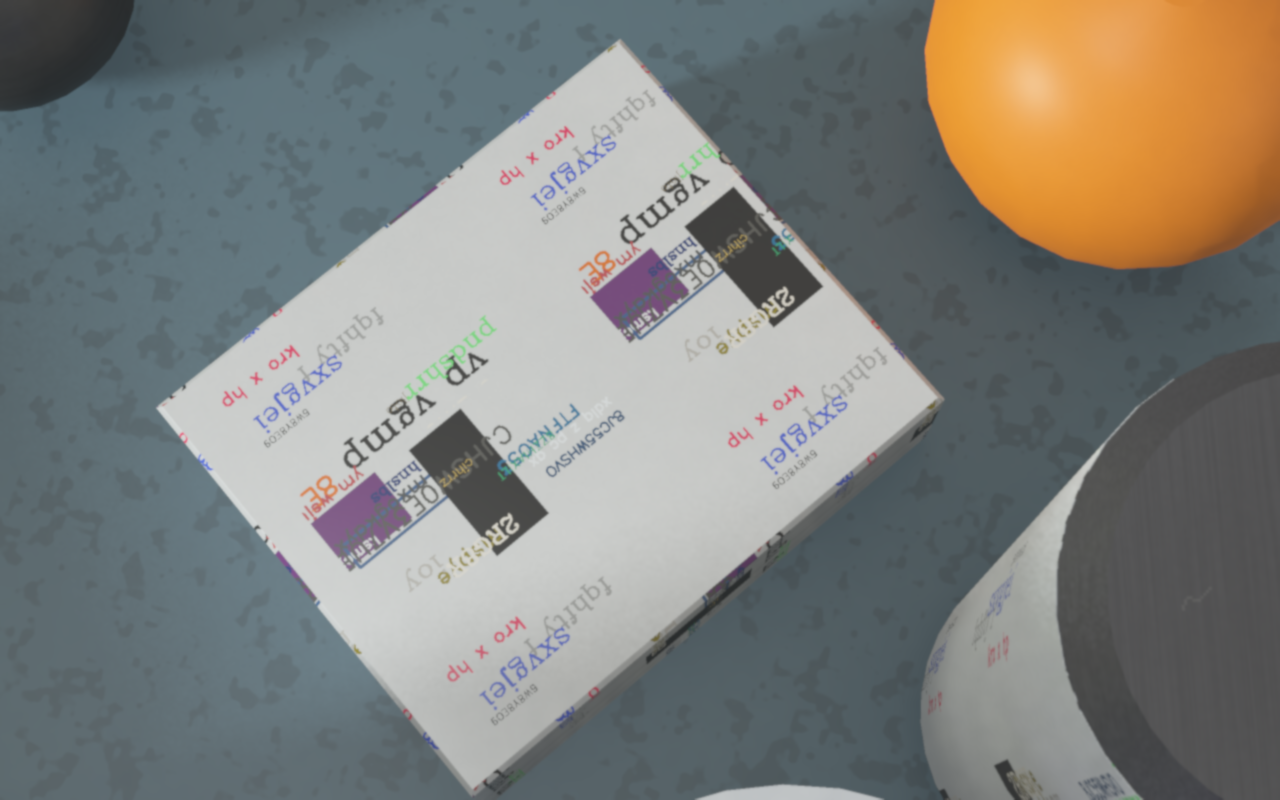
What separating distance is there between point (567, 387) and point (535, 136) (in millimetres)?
39

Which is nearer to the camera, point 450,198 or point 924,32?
point 450,198

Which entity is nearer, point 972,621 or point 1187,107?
point 972,621

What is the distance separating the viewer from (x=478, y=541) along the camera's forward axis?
318 millimetres

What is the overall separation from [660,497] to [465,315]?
0.040 metres

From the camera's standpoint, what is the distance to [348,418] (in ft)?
1.058

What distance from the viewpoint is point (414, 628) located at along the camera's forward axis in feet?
1.035

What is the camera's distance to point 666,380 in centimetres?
32.3

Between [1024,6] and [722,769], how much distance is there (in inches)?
4.82

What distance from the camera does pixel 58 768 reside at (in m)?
0.340

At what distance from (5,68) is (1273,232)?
0.658 feet

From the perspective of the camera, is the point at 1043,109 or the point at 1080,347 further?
the point at 1080,347

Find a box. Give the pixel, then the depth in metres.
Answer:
(553, 419), 0.322 metres

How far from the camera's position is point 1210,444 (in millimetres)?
211

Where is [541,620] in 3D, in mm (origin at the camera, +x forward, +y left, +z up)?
(315, 14, -32)

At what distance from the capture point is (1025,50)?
308 mm

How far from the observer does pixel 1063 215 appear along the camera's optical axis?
318 mm

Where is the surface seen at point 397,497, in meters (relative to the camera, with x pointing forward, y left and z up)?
(0.320, 0.035, -0.014)
